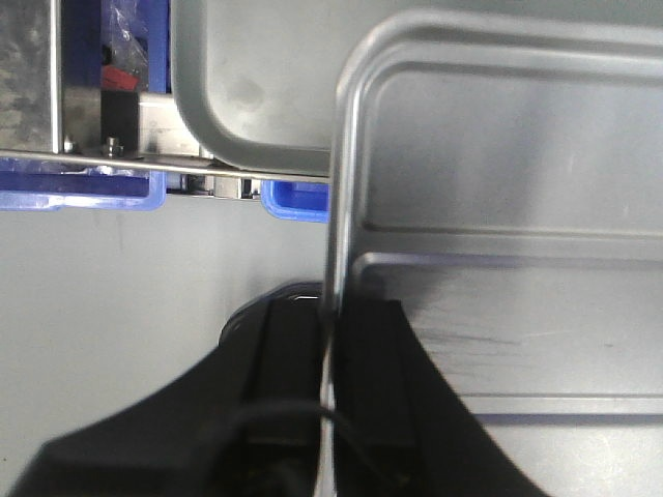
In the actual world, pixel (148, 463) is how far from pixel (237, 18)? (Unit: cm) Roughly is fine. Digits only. 20
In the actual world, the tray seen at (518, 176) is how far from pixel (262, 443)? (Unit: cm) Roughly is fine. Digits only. 10
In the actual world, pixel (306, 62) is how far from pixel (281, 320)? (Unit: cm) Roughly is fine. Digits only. 15
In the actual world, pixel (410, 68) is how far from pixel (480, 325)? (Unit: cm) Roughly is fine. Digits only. 7
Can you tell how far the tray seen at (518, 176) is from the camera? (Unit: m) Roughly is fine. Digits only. 0.13
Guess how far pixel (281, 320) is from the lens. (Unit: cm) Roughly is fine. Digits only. 10
